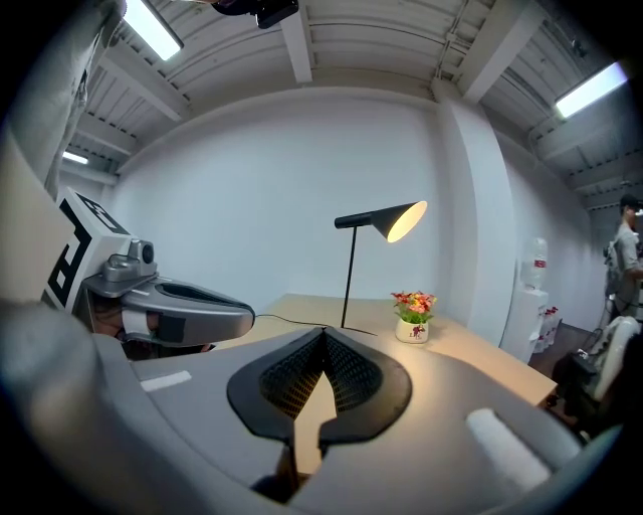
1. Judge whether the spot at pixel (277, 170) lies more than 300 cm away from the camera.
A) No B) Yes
A) No
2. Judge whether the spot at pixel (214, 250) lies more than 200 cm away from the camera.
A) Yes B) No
B) No
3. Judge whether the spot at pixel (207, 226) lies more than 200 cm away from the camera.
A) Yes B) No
B) No
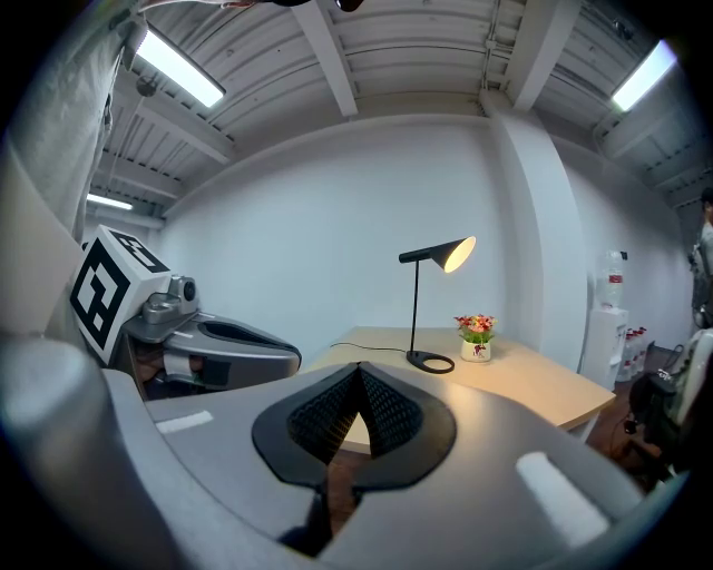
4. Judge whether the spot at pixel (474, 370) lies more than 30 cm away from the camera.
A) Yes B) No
A) Yes
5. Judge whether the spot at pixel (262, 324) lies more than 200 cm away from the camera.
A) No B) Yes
A) No
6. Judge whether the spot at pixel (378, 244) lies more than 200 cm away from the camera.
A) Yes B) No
B) No
